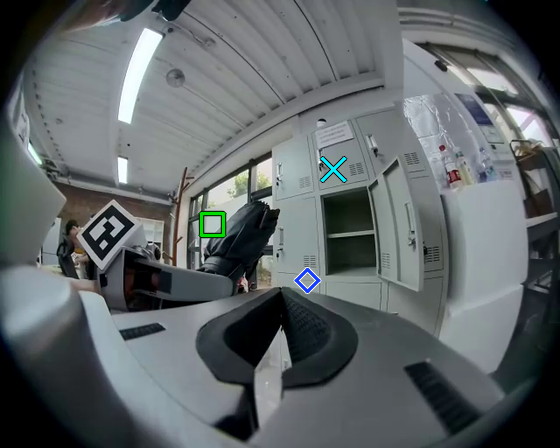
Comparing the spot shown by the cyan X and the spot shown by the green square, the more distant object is the spot shown by the green square.
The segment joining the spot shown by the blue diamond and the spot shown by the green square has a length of 101 inches.
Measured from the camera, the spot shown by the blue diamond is 26 inches away.
